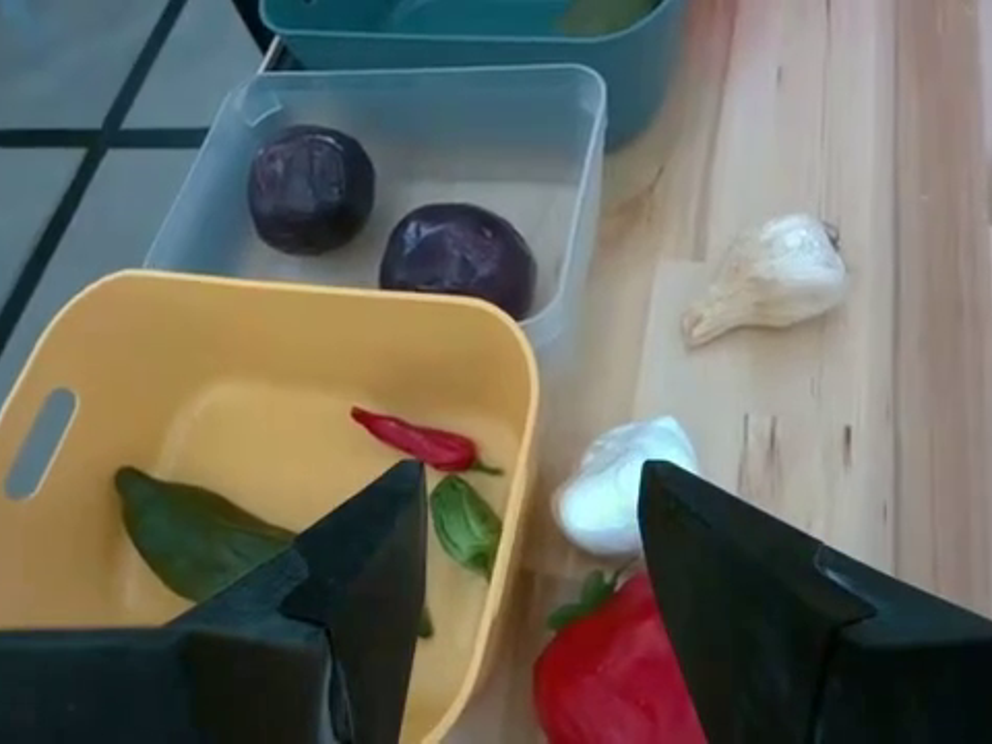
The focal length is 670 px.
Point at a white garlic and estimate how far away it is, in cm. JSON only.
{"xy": [621, 486], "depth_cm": 21.4}
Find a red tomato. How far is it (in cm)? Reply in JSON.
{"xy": [621, 670], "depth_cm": 18.5}
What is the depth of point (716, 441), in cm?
26.7
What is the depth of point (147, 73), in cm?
191.1
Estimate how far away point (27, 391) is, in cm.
26.3
